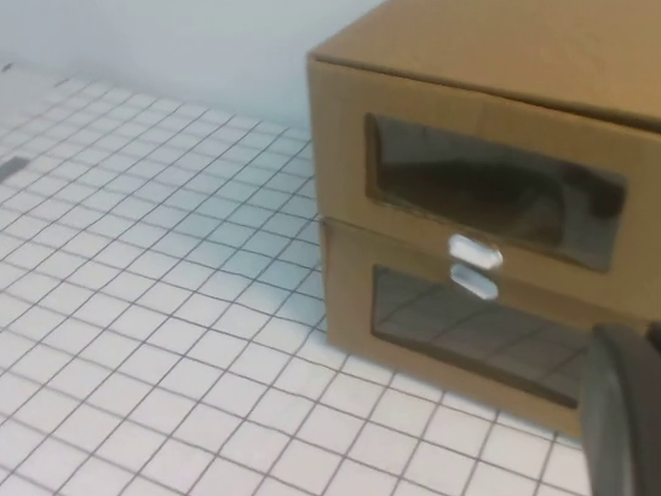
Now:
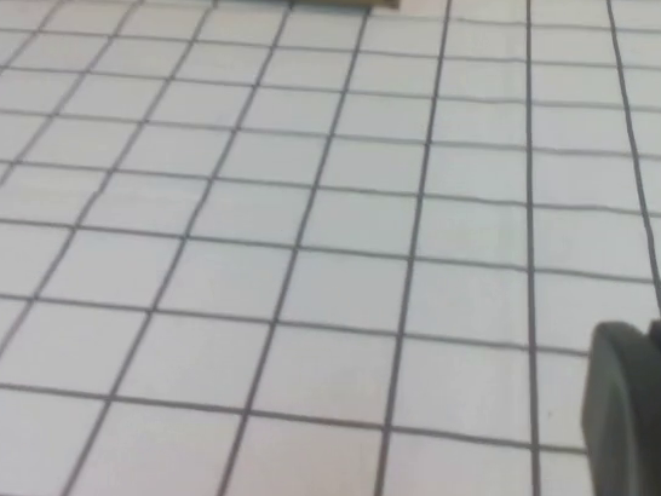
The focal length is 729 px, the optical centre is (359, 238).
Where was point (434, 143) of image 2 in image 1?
out of view
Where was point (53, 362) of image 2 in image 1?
out of view
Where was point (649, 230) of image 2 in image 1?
out of view
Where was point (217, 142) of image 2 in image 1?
out of view
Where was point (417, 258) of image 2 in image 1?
out of view
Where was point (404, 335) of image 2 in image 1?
out of view
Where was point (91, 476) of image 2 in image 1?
out of view
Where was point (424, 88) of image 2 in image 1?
out of view
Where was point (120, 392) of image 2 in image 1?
out of view
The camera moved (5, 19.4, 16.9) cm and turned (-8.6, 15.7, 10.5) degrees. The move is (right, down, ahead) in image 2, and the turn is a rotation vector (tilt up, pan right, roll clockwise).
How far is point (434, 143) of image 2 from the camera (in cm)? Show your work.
Match in image 1: out of view, so can't triangulate
Depth ≈ 35.2 cm
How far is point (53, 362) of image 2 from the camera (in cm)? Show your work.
Match in image 1: out of view, so can't triangulate
Depth ≈ 26.3 cm
